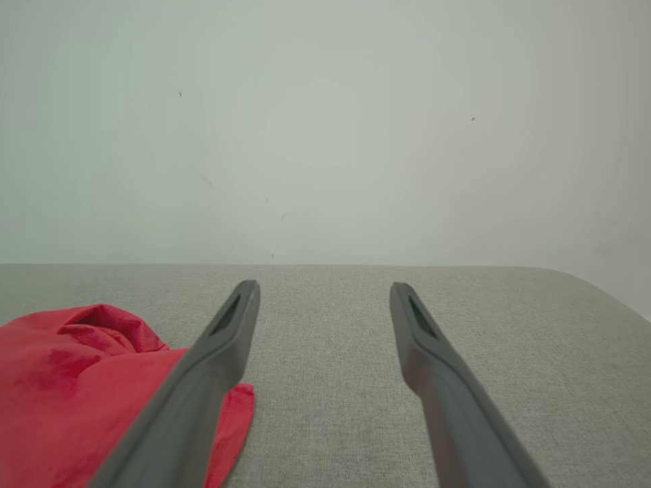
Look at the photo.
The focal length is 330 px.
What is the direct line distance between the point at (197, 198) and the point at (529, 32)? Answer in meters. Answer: About 0.670 meters
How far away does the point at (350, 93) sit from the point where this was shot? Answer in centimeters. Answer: About 59.3 centimeters
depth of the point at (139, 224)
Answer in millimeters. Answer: About 711 millimeters
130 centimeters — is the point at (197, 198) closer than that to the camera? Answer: Yep
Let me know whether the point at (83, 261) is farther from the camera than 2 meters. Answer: Nope
